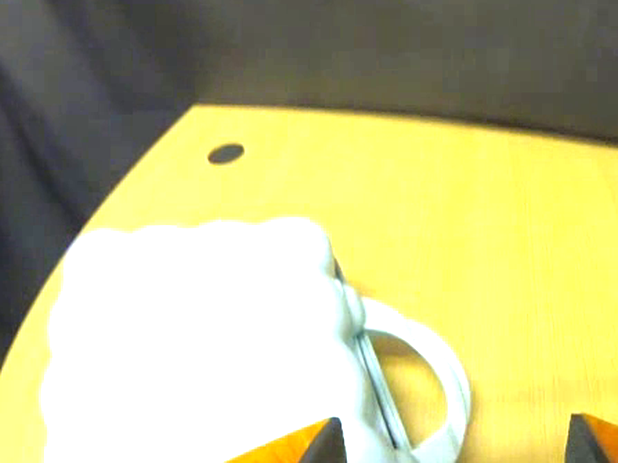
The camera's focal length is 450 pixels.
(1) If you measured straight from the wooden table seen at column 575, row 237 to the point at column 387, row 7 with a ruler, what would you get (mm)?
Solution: 438 mm.
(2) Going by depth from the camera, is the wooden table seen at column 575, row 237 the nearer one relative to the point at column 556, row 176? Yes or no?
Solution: Yes.
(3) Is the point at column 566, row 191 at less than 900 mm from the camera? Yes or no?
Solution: Yes.
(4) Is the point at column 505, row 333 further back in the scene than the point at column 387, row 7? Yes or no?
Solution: No.
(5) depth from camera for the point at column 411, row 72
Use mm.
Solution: 605 mm.
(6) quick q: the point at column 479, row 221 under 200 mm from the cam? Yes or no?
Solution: No.
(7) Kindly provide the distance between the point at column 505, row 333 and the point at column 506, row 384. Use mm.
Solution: 58 mm.
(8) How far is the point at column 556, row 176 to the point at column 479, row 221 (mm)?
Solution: 161 mm.
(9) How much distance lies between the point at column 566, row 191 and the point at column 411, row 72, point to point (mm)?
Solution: 301 mm.
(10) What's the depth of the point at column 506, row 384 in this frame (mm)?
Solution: 323 mm.
